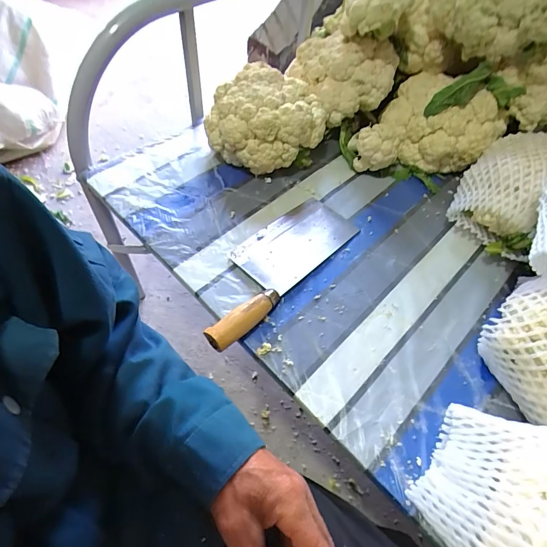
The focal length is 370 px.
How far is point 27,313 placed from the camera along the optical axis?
0.240m

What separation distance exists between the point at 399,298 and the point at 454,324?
0.245 ft

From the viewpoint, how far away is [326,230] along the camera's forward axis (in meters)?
0.543

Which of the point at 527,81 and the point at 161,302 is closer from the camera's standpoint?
the point at 527,81

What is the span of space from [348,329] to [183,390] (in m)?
0.227

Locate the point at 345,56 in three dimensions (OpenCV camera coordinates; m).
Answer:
(0.114, -0.344, 0.584)

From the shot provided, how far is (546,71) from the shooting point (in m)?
0.524

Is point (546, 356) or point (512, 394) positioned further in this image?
point (512, 394)

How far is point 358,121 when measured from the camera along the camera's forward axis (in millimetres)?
664

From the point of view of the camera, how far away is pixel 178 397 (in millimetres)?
310

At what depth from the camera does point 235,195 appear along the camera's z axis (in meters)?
0.576

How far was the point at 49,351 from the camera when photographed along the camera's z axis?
0.227 metres

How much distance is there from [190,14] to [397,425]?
585mm

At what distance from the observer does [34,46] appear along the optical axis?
1090 mm

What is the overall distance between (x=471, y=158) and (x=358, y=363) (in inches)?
15.19

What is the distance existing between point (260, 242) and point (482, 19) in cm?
43.4

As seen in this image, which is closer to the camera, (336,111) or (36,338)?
(36,338)

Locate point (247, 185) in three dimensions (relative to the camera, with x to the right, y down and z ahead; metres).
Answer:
(-0.041, -0.139, 0.585)

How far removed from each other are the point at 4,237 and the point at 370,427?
370mm

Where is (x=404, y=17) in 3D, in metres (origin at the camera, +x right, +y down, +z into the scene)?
(0.206, -0.402, 0.578)

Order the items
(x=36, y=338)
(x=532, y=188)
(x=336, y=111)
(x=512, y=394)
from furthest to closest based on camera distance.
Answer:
1. (x=336, y=111)
2. (x=532, y=188)
3. (x=512, y=394)
4. (x=36, y=338)

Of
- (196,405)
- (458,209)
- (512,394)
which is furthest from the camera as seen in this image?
(458,209)

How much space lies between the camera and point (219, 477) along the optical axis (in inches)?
10.87
